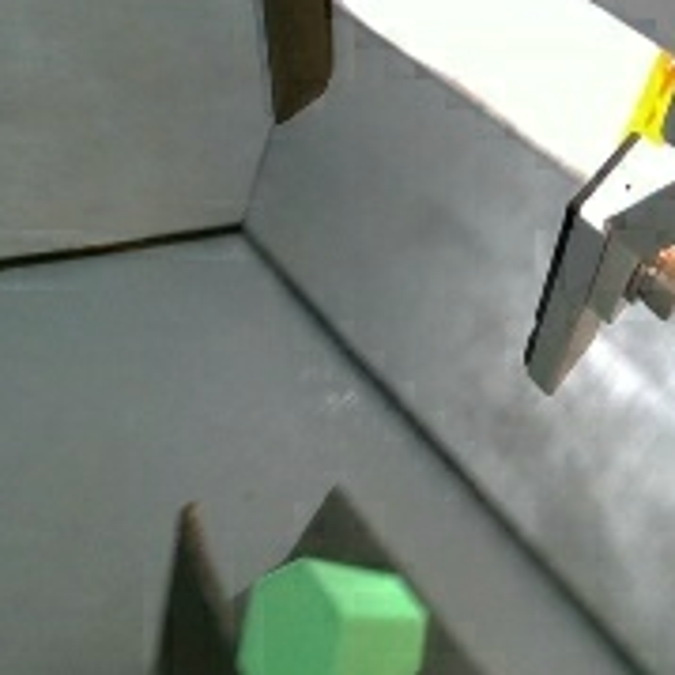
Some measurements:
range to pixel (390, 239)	0.491 meters
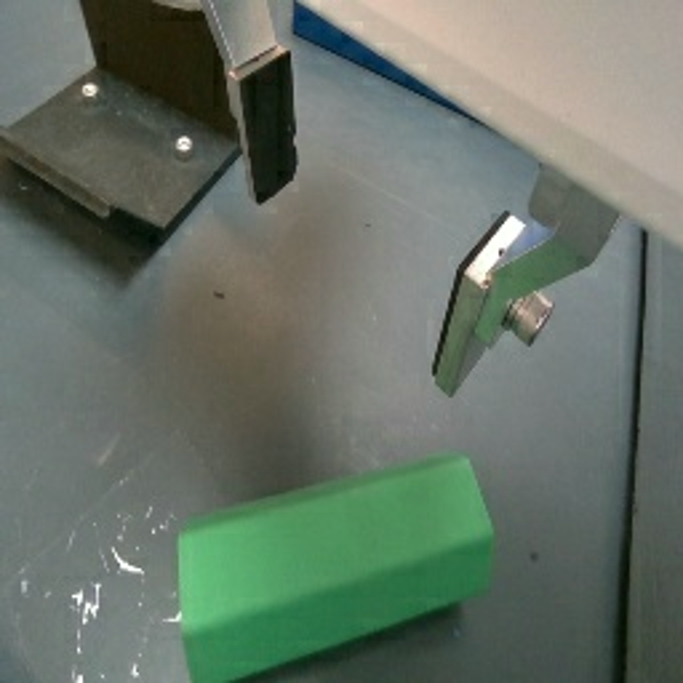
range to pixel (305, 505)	0.135 meters
